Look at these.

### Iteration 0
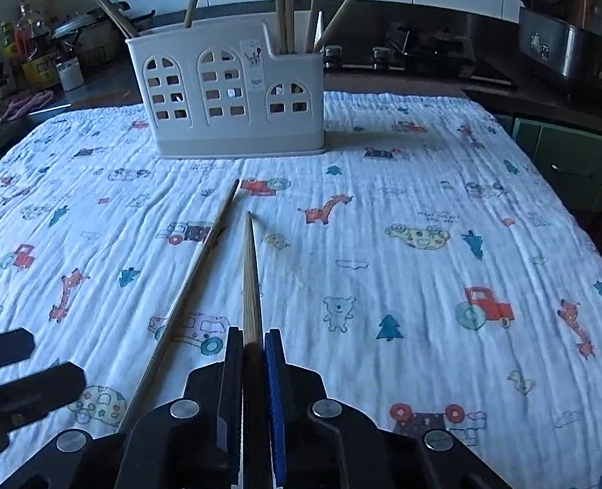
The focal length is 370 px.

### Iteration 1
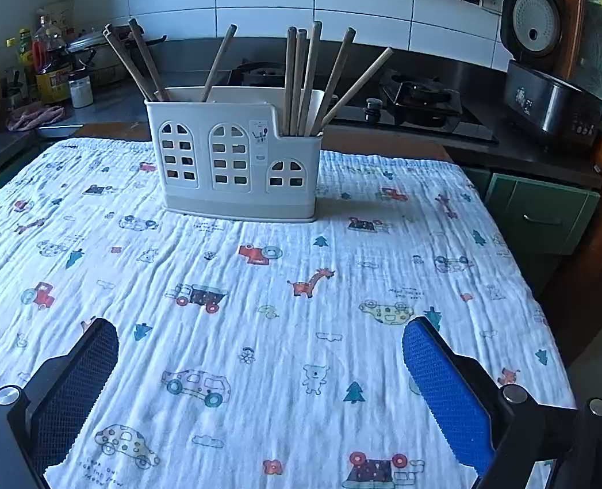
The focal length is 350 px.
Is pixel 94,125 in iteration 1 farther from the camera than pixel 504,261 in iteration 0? yes
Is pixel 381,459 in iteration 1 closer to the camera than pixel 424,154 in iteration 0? yes
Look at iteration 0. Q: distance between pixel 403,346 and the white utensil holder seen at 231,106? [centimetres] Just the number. 26.9
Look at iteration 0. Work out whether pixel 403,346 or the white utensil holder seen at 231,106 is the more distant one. white utensil holder seen at 231,106
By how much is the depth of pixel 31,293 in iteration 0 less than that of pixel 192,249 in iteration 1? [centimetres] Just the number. 13.9
